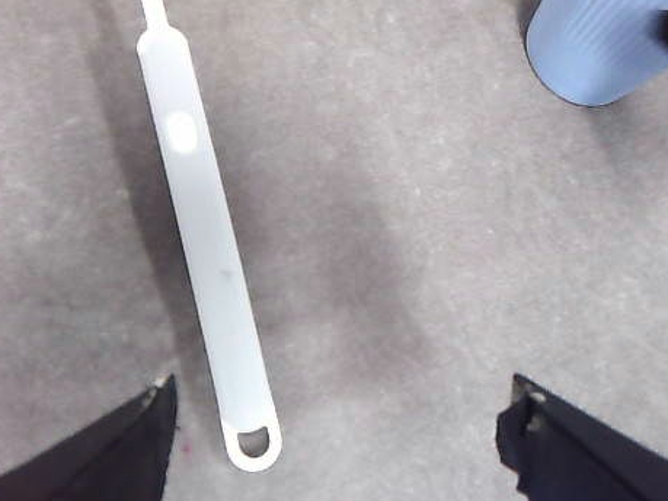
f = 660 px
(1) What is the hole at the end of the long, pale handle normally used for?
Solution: It is normally used for hanging the utensil on a hook.
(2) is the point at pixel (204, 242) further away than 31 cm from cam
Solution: nope
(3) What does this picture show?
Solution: A long, pale handle with a hole at its end lies on a mottled grey-brown surface, with part of a blue object in the top right corner and two dark gripper fingers at the bottom corners.
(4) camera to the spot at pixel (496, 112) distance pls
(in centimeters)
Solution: 29.9
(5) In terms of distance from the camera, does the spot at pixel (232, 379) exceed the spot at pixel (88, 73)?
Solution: nope
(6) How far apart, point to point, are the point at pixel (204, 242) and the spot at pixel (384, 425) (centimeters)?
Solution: 9.5
